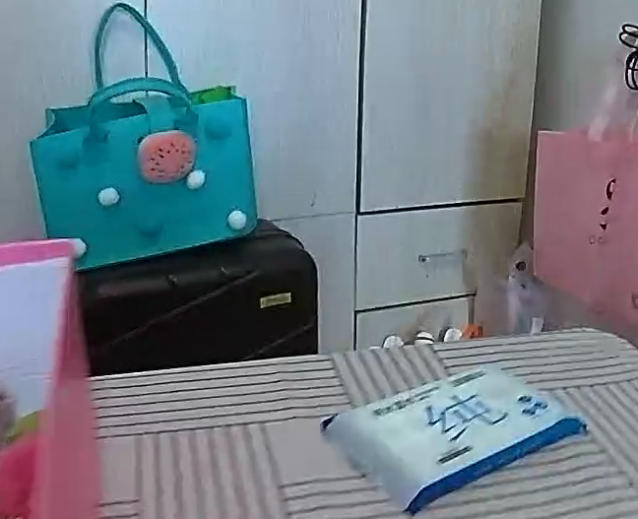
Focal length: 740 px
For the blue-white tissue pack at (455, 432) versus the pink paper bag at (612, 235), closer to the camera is the blue-white tissue pack.
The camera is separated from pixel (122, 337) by 38.0in.
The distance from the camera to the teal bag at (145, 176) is 37.1in.
